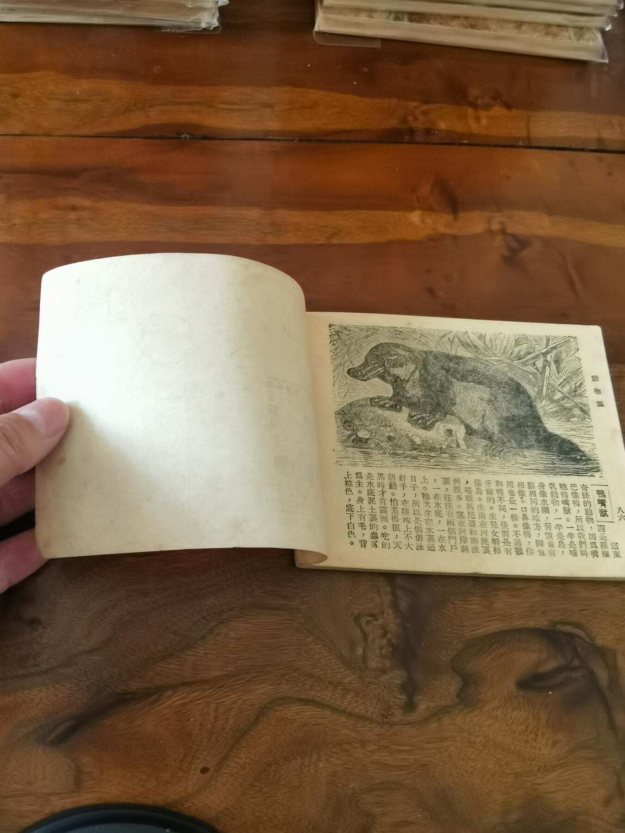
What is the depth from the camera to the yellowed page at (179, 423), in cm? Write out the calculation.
Edges: (179, 253), (179, 550)
Physical size across the view ≈ 11.4 cm
Size in the image = 550 − 253 = 297 px
Focal length ≈ 650 px
Depth = focal length × physical size ÷ size in the image = 650 × 11.4 ÷ 297 = 24.9 cm
